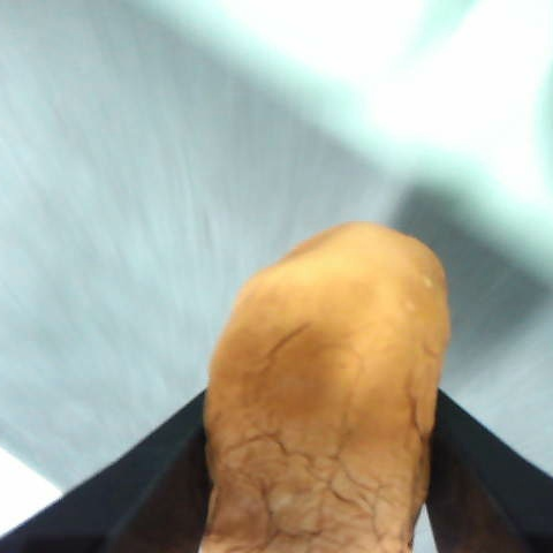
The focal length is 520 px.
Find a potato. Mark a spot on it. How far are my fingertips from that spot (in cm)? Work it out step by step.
Where the fingertips would meet: at (317, 399), depth ≈ 12.3 cm
Potato: at (327, 392), depth ≈ 9.0 cm
Ahead = object depth - fingertip depth = 9.0 - 12.3 = -3.3 cm
Right of the fingertips ≈ 0.2 cm
Down from the fingertips ≈ -0.9 cm
Straight-line distance = √(ahead² + right² + down²) = √((-3.3)² + 0.2² + (-0.9)²) = 3.4 cm
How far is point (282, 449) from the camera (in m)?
0.091
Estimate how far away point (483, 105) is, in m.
0.168
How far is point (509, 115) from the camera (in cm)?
16.7
